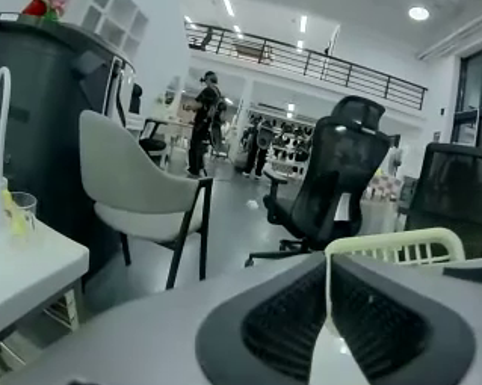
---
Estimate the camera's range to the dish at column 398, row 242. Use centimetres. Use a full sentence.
From where the picture was taken, the dish at column 398, row 242 is about 17 centimetres away.
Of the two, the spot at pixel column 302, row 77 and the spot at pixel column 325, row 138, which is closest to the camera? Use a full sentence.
Between the spot at pixel column 302, row 77 and the spot at pixel column 325, row 138, the one closer to the camera is the spot at pixel column 325, row 138.
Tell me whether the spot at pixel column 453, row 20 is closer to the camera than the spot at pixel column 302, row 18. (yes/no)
yes
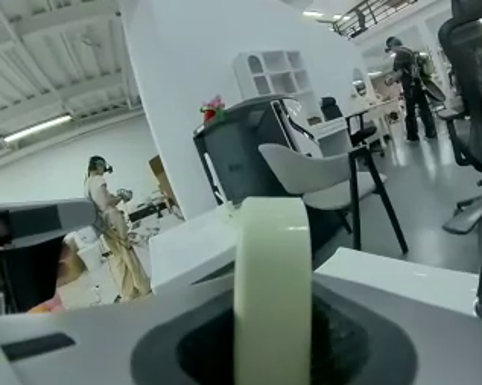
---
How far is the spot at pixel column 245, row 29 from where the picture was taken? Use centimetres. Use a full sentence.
Relative to the camera, the spot at pixel column 245, row 29 sits at a depth of 272 centimetres.
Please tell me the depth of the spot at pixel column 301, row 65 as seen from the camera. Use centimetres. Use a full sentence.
The scene depth at the spot at pixel column 301, row 65 is 287 centimetres.
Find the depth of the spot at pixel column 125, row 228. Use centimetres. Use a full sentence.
In camera coordinates, the spot at pixel column 125, row 228 has a depth of 235 centimetres.
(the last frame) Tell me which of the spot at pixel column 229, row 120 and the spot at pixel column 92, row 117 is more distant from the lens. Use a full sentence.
Comparing the spot at pixel column 229, row 120 with the spot at pixel column 92, row 117, the object at greater depth is the spot at pixel column 92, row 117.
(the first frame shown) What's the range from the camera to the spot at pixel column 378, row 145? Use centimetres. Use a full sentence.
From where the picture was taken, the spot at pixel column 378, row 145 is about 105 centimetres away.
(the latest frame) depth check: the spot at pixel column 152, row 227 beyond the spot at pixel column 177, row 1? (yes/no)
no
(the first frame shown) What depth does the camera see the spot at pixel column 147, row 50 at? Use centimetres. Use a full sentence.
In camera coordinates, the spot at pixel column 147, row 50 has a depth of 289 centimetres.
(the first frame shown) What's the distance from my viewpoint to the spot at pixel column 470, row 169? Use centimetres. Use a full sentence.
The image puts the spot at pixel column 470, row 169 at a depth of 62 centimetres.
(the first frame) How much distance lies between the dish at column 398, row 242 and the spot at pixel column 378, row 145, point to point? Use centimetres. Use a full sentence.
The dish at column 398, row 242 and the spot at pixel column 378, row 145 sit about 111 centimetres from each other.
